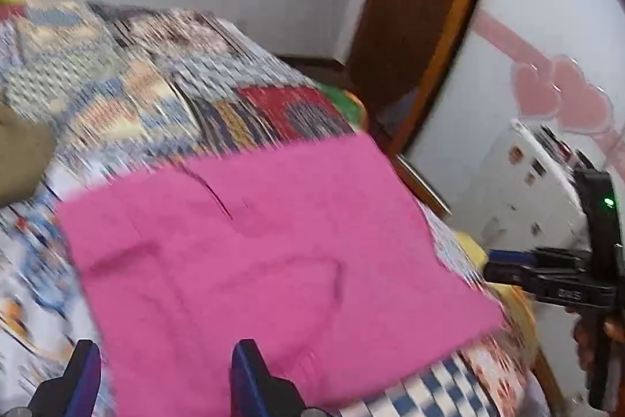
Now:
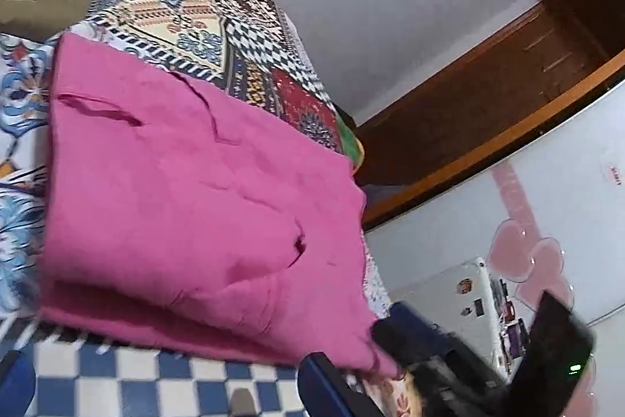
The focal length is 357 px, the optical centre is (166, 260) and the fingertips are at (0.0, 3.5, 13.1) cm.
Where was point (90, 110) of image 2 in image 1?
[112, 262]
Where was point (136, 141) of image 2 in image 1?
[163, 268]
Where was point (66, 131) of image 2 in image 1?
[101, 300]
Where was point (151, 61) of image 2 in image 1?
[133, 162]
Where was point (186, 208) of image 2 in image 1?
[225, 322]
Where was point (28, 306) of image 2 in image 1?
out of view
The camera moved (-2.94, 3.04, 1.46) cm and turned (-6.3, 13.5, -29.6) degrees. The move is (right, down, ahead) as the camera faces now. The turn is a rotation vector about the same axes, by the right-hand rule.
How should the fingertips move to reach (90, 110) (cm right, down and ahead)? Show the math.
Match in image 1: (112, 262)
Lens distortion: too large to triangulate
Estimated depth ≈ 15.7 cm
Right of the camera ≈ -3.7 cm
Down from the camera ≈ -7.1 cm
From the fingertips = (right, down, depth) − fingertips = (-3.7, -7.1, 15.7) − (0.0, 3.5, 13.1) = (-3.7, -10.6, 2.6) cm
If I closed now, would that point be between the fingertips? no
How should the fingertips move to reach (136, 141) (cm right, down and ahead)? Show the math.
Match in image 1: (163, 268)
Lens distortion: too large to triangulate
Estimated depth ≈ 16.4 cm
Right of the camera ≈ -1.5 cm
Down from the camera ≈ -5.7 cm
From the fingertips = (right, down, depth) − fingertips = (-1.5, -5.7, 16.4) − (0.0, 3.5, 13.1) = (-1.5, -9.2, 3.3) cm
If I closed now, would that point be between the fingertips? no
